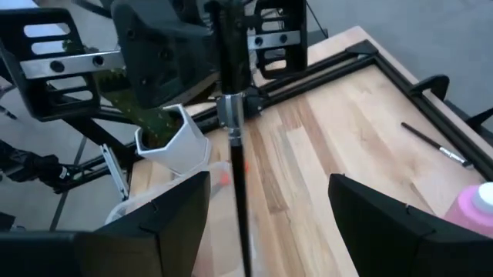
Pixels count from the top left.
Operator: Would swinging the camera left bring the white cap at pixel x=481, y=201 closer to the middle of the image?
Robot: no
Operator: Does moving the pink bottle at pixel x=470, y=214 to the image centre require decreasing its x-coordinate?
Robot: yes
